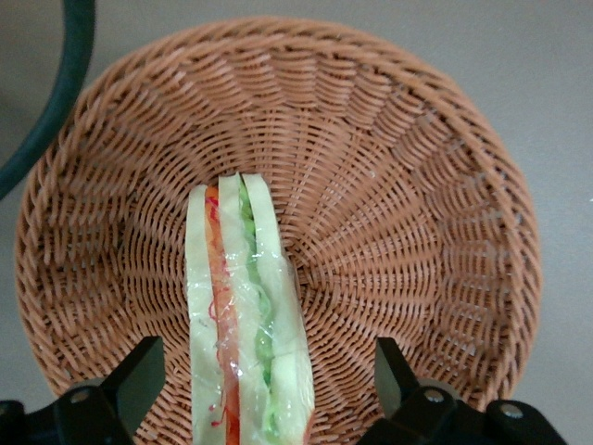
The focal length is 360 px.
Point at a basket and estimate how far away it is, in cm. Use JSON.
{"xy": [417, 203], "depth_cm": 22.6}
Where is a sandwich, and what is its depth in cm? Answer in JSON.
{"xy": [244, 315], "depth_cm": 16.7}
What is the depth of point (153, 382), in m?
0.138
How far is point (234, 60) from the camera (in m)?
0.185
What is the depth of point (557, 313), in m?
0.251
